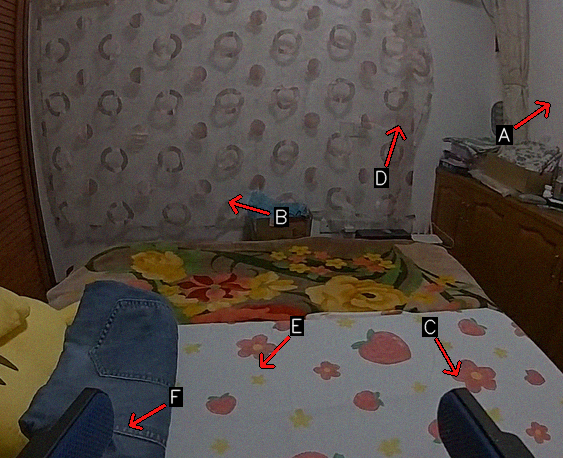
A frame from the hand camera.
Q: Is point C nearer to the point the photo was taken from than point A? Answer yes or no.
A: Yes.
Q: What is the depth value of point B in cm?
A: 209.7
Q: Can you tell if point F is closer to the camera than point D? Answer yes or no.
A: Yes.
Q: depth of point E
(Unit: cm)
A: 44.2
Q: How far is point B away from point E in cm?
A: 170.3
